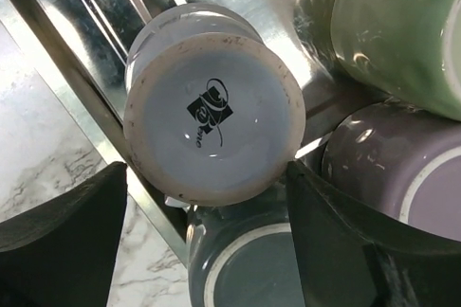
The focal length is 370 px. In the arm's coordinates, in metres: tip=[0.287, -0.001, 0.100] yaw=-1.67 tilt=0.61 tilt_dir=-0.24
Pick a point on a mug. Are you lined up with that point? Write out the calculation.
Mug: pixel (428, 25)
Going straight down, the gripper lands at: (205, 171)
Error right in the image ≈ 0.089 m
Error up in the image ≈ 0.056 m
Image right, in the arm's axes = (cos(yaw), sin(yaw)) = (cos(-1.67), sin(-1.67)) = (-0.099, -0.995)
Image up, in the arm's axes = (-sin(yaw), cos(yaw)) = (0.995, -0.099)
Move = error right × image right + error up × image up = 0.089 × (-0.099, -0.995) + 0.056 × (0.995, -0.099) = (0.047, -0.094) m
Goal = tip + move = (0.287, -0.001) + (0.047, -0.094) = (0.334, -0.095) m
Length of the move = √(0.047² + (-0.094)²) = 0.105 m
Lined up (within 0.02 m)? 0.105 ≥ 0.02, so no
